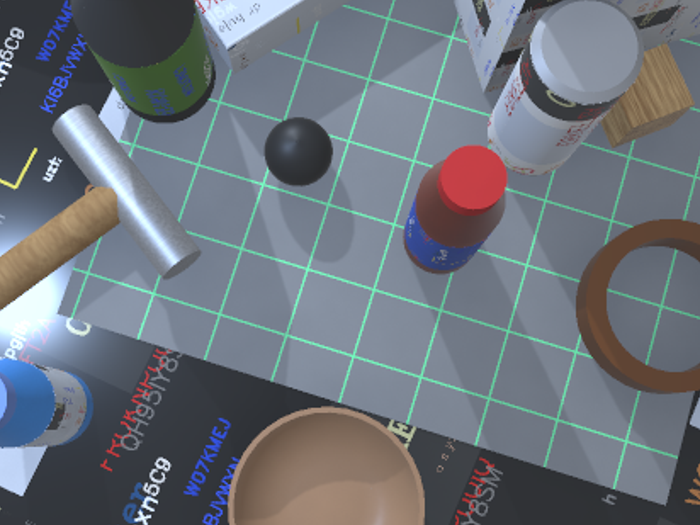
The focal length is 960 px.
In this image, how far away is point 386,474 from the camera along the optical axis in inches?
21.06

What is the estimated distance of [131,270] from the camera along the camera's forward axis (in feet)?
1.839

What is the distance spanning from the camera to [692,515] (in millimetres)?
543

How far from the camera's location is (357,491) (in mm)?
538

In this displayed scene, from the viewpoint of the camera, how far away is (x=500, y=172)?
17.07 inches

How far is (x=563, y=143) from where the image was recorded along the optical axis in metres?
0.509

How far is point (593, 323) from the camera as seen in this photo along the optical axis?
21.11 inches

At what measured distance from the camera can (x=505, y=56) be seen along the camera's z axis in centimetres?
53.0
